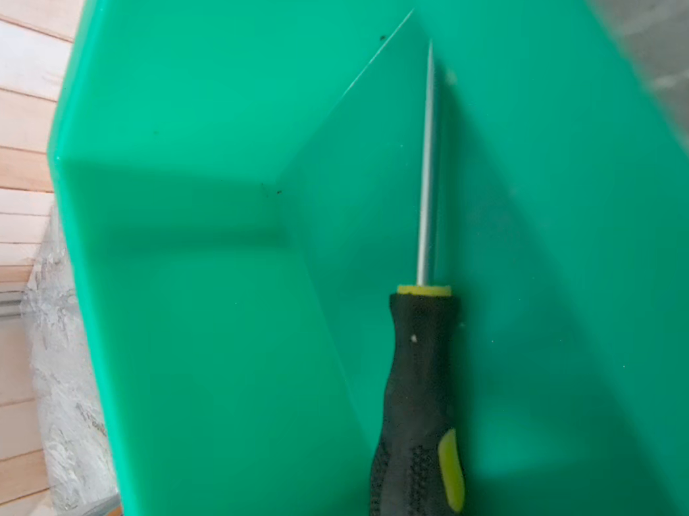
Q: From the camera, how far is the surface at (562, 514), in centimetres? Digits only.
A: 10.5
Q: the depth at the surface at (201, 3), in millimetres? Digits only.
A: 101
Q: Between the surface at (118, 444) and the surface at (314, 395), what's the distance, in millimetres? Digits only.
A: 61
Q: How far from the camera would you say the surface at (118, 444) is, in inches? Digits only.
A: 3.9
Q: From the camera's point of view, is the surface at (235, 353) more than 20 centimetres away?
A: No.
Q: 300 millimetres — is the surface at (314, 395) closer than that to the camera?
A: Yes.
